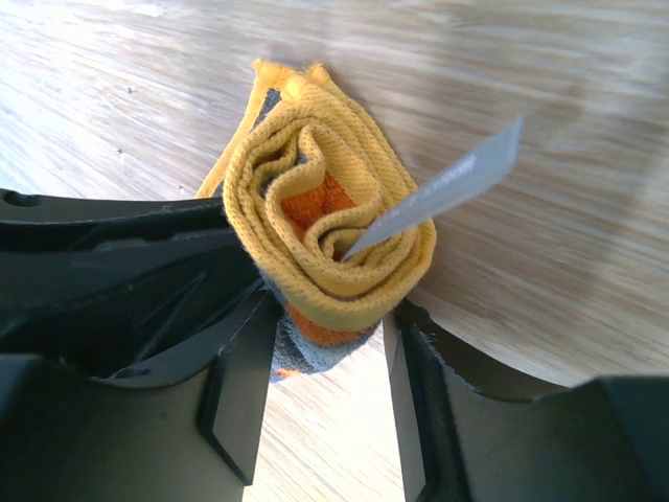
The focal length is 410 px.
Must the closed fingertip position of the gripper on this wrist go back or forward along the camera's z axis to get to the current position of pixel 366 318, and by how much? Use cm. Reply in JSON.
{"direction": "back", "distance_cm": 3.9}

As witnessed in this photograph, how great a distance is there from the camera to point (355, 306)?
0.353 ft

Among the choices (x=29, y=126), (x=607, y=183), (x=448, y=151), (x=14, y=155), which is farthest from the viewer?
(x=14, y=155)

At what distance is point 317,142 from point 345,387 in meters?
0.118

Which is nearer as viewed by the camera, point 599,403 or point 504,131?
point 599,403

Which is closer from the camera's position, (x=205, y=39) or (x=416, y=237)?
(x=416, y=237)

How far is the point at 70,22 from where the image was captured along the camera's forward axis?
236 mm

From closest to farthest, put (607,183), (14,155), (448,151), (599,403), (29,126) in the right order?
(599,403) → (607,183) → (448,151) → (29,126) → (14,155)

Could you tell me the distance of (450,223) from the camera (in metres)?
0.125

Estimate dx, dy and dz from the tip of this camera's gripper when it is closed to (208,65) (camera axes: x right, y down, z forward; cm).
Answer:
(-5.1, -9.6, 2.2)

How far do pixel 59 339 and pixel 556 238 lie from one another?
0.136 m

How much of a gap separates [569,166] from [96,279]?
12.2cm

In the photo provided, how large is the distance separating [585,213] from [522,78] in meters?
0.037

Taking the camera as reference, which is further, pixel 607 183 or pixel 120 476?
pixel 607 183

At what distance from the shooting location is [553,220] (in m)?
0.106

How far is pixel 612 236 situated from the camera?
0.323 ft

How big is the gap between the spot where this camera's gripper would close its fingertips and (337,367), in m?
0.053

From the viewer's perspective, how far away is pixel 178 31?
17.6 centimetres

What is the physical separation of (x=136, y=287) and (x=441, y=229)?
0.300 ft

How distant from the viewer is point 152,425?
0.054m

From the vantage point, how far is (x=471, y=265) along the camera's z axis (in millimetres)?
125

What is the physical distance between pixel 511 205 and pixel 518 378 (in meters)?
0.052

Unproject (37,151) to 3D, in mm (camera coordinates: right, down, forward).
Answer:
(-266, -88, 360)

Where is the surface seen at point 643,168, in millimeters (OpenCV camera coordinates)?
(68, -18, 90)

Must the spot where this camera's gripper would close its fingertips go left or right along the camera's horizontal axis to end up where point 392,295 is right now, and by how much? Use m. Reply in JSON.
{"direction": "right", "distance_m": 0.018}

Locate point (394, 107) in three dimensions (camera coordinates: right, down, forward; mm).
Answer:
(18, -43, 123)

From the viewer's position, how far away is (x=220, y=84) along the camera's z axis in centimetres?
17.1
